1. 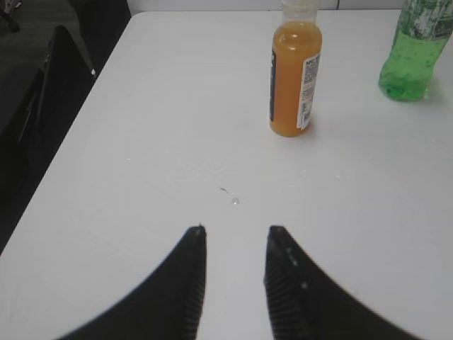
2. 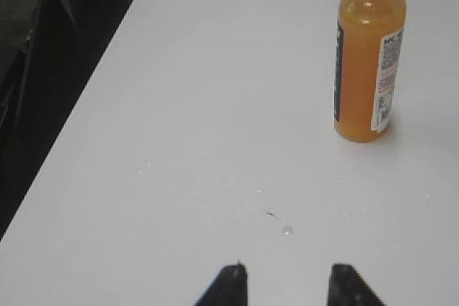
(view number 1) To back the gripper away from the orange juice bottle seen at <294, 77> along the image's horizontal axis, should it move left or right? left
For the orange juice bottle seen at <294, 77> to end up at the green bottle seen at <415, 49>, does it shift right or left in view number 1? right
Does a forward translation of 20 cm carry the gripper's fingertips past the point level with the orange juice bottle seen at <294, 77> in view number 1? no
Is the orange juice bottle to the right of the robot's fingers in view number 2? yes
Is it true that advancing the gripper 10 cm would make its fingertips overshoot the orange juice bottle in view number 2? no
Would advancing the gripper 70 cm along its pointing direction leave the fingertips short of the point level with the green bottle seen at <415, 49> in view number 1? no
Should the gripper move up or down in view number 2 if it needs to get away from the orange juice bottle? down
